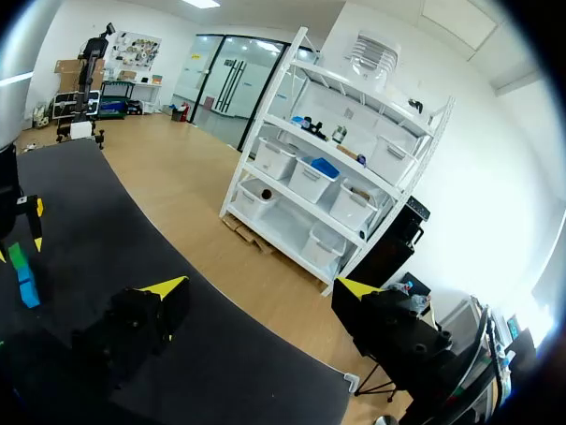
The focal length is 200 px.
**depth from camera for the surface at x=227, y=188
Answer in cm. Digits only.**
220.3

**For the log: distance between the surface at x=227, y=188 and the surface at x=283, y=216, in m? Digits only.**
0.781

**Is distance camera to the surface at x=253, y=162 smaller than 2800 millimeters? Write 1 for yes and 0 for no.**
1

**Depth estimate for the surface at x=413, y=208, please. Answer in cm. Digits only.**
128.9

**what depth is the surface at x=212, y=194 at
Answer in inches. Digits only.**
78.1

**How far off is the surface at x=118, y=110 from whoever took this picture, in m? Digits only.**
2.346

